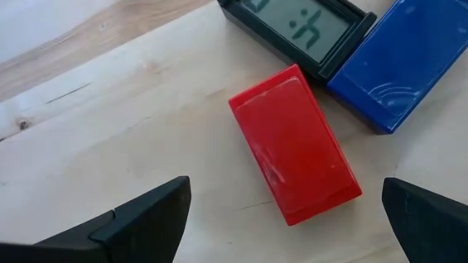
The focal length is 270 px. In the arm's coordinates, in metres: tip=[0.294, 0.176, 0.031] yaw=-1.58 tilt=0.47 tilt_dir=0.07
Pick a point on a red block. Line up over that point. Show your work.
Red block: at (296, 155)
Spot straight below the gripper: (284, 191)
Error right in the image: about 0.005 m
Error up in the image: about 0.014 m
Image right, in the arm's axes = (cos(yaw), sin(yaw)) = (cos(-1.58), sin(-1.58)) = (-0.009, -1.000)
Image up, in the arm's axes = (-sin(yaw), cos(yaw)) = (1.000, -0.009)
Move = error right * image right + error up * image up = 0.005 * (-0.009, -1.000) + 0.014 * (1.000, -0.009) = (0.014, -0.005) m
Target = tip + move = (0.294, 0.176) + (0.014, -0.005) = (0.308, 0.171) m
Distance to move = sqrt(0.014^2 + (-0.005)^2) = 0.015 m
Lined up before the move (within 0.02 m)? 0.015 < 0.02, so yes
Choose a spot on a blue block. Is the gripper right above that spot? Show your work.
Blue block: at (407, 55)
Spot straight below the gripper: (284, 191)
Error right in the image: about 0.049 m
Error up in the image: about 0.053 m
Image right, in the arm's axes = (cos(yaw), sin(yaw)) = (cos(-1.58), sin(-1.58)) = (-0.009, -1.000)
Image up, in the arm's axes = (-sin(yaw), cos(yaw)) = (1.000, -0.009)
Move = error right * image right + error up * image up = 0.049 * (-0.009, -1.000) + 0.053 * (1.000, -0.009) = (0.053, -0.049) m
Target = tip + move = (0.294, 0.176) + (0.053, -0.049) = (0.347, 0.127) m
Distance to move = sqrt(0.053^2 + (-0.049)^2) = 0.072 m
Lined up (within 0.02 m)? 0.072 >= 0.02, so no
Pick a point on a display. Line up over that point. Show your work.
Display: at (304, 27)
Spot straight below the gripper: (284, 191)
Error right in the image: about 0.008 m
Error up in the image: about 0.069 m
Image right, in the arm's axes = (cos(yaw), sin(yaw)) = (cos(-1.58), sin(-1.58)) = (-0.009, -1.000)
Image up, in the arm's axes = (-sin(yaw), cos(yaw)) = (1.000, -0.009)
Move = error right * image right + error up * image up = 0.008 * (-0.009, -1.000) + 0.069 * (1.000, -0.009) = (0.069, -0.009) m
Target = tip + move = (0.294, 0.176) + (0.069, -0.009) = (0.363, 0.167) m
Distance to move = sqrt(0.069^2 + (-0.009)^2) = 0.070 m
Lined up before the move (within 0.02 m)? 0.070 >= 0.02, so no
